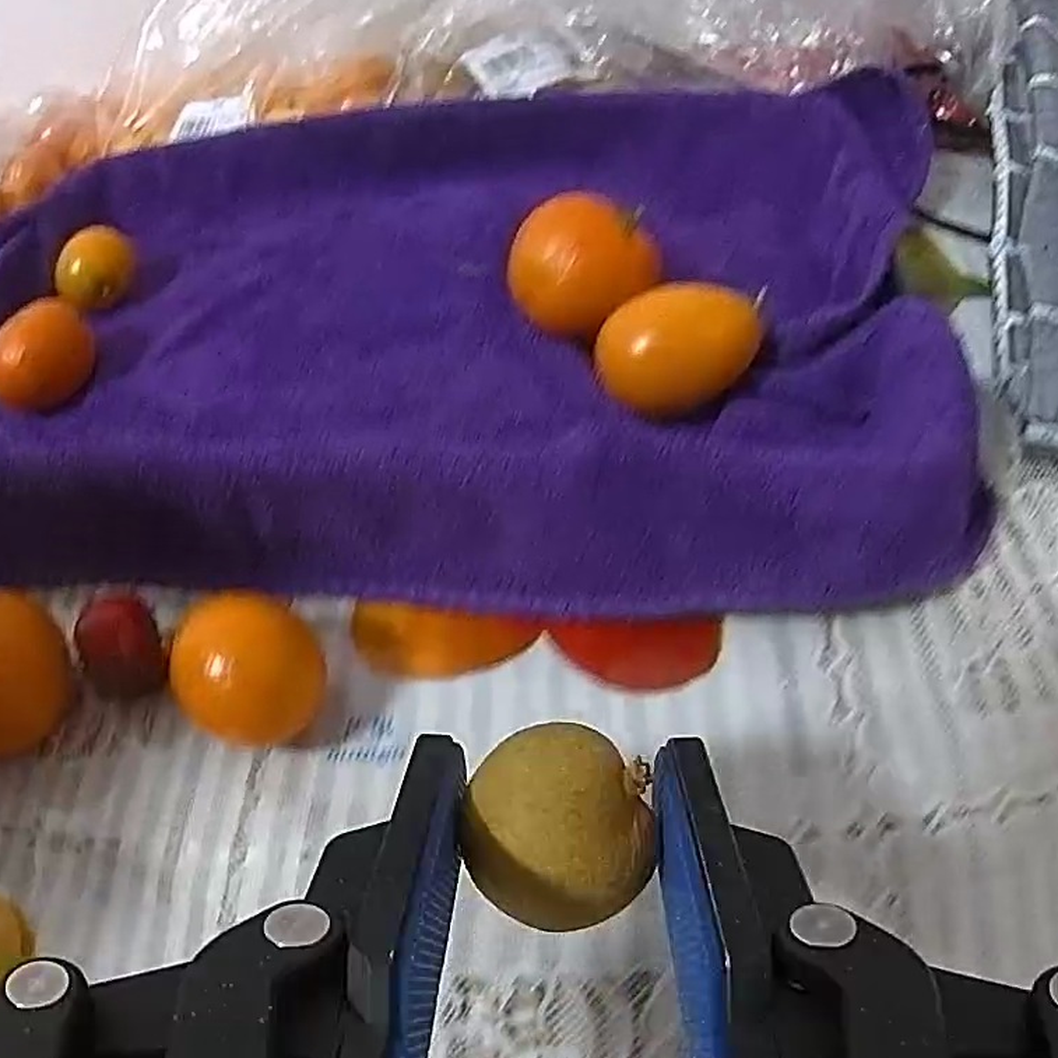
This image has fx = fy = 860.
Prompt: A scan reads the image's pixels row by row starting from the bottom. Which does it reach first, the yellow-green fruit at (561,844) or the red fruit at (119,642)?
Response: the yellow-green fruit

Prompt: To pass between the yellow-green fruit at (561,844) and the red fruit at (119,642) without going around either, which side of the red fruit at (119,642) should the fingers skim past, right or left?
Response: right

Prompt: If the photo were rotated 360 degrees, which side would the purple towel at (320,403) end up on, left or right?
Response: left

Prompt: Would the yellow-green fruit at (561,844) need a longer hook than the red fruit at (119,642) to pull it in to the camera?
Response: no

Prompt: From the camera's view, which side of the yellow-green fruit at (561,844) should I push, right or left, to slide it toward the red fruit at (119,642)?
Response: right

